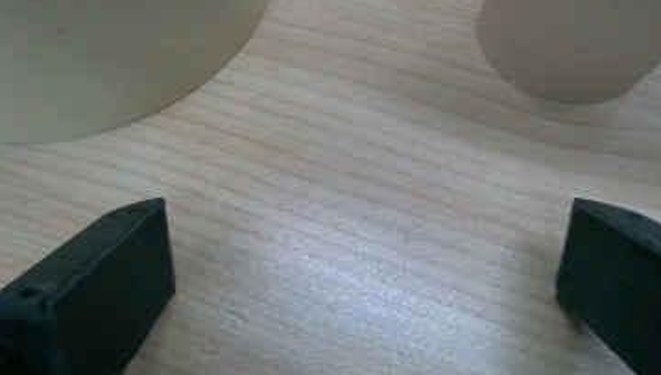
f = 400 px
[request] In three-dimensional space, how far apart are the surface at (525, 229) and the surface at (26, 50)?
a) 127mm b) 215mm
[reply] a
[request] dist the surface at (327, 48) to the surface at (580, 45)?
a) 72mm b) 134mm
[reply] a
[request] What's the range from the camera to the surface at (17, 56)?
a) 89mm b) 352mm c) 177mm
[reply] a
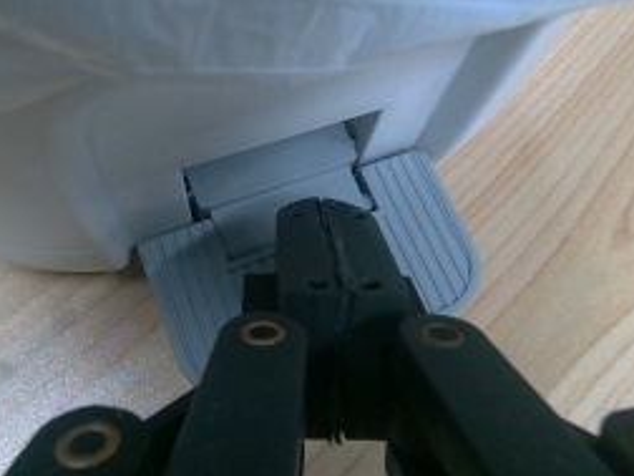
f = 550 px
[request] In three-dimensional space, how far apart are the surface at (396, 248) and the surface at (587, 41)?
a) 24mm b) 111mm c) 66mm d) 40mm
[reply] b
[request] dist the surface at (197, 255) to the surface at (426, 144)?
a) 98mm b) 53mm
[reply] b
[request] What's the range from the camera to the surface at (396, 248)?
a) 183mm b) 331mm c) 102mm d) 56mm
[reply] c
